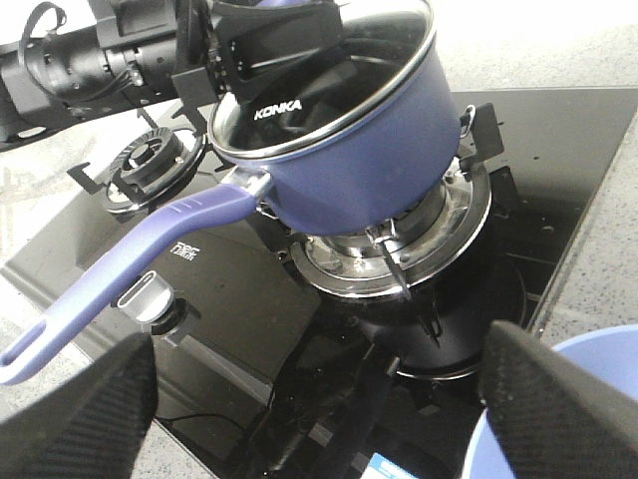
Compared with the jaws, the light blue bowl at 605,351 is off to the right.
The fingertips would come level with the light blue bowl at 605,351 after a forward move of 3.1 in.
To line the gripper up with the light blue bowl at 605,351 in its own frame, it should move 4.8 in right and 2.1 in down.
